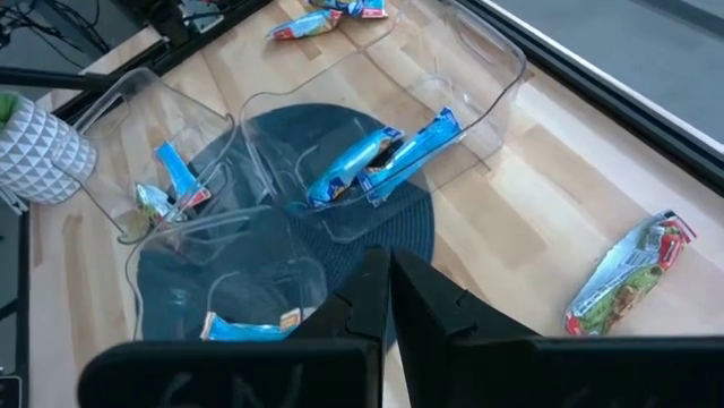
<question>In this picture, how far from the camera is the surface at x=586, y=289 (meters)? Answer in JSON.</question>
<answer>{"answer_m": 0.301}</answer>
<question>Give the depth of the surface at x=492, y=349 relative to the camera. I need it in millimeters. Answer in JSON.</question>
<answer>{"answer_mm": 47}</answer>
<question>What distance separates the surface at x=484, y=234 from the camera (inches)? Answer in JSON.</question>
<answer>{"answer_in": 14.3}</answer>
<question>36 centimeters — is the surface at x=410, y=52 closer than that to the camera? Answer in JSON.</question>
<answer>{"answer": false}</answer>
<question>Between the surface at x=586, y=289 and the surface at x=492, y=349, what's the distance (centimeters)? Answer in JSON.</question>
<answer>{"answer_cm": 31.1}</answer>
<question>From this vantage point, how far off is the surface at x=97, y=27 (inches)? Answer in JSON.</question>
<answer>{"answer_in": 60.9}</answer>
